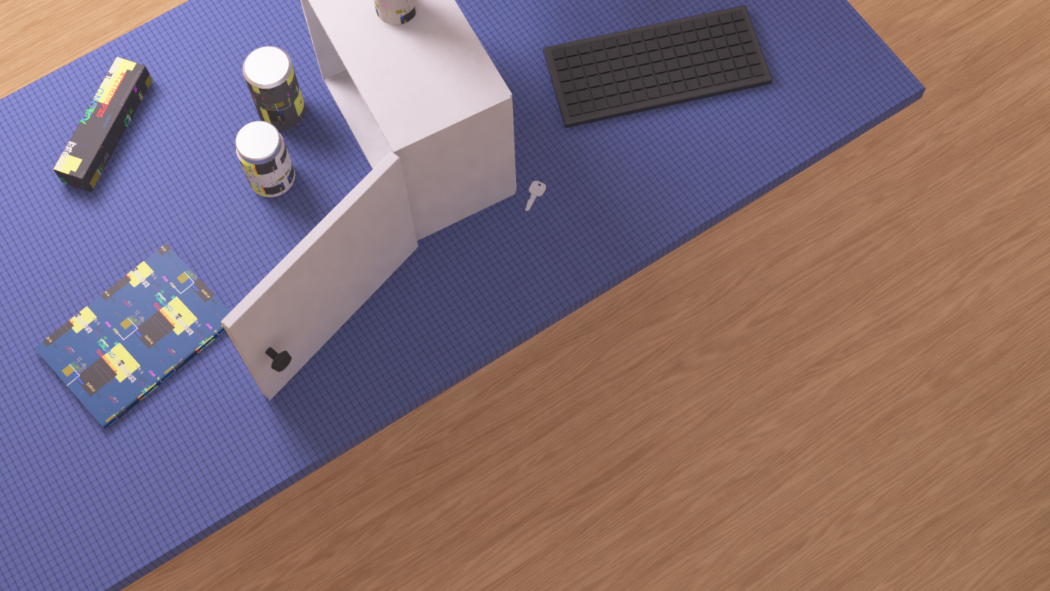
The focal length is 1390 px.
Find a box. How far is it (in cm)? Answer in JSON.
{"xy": [103, 124], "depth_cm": 191.6}
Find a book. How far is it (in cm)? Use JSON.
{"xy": [135, 335], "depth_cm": 182.3}
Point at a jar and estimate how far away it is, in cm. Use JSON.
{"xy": [265, 159], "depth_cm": 181.6}
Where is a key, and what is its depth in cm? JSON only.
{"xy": [535, 193], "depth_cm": 190.5}
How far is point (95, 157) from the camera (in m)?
1.898
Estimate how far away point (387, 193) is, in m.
1.683
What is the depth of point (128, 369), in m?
1.805
